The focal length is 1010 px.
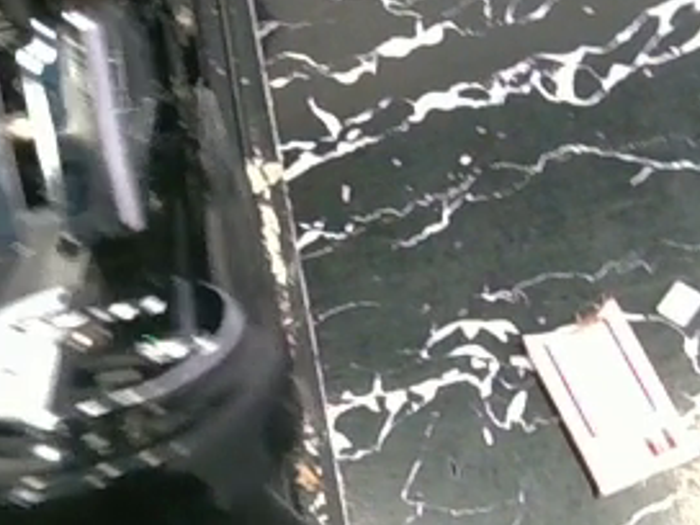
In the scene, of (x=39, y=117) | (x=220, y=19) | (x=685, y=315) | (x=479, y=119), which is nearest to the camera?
(x=39, y=117)

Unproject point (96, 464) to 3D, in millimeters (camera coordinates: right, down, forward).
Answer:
(-21, 17, 83)

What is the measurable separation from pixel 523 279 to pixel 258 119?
5.67 inches

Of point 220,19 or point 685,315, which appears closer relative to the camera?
point 685,315

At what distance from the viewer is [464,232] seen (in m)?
0.45

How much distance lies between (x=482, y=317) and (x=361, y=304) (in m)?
0.05

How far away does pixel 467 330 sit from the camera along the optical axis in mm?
439

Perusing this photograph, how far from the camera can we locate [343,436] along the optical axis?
43.6cm

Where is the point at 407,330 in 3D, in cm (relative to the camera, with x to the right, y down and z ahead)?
(2.4, 2.9, 44.4)

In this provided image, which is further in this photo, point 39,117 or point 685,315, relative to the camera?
point 685,315

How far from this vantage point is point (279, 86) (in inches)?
19.12

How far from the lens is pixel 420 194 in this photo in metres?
0.46

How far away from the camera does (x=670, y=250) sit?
43.4cm

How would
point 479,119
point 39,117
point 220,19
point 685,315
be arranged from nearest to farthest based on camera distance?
point 39,117 < point 685,315 < point 479,119 < point 220,19

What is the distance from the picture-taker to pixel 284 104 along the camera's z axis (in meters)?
0.48

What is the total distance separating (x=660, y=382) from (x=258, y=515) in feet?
1.12

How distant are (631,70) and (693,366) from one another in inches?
5.11

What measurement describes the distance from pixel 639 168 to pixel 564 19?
3.04 inches

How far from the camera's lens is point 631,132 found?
1.479ft

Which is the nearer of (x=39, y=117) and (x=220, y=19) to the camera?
(x=39, y=117)

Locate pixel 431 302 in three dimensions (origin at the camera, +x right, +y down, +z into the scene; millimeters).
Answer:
(33, 17, 445)

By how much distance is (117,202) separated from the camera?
82 mm
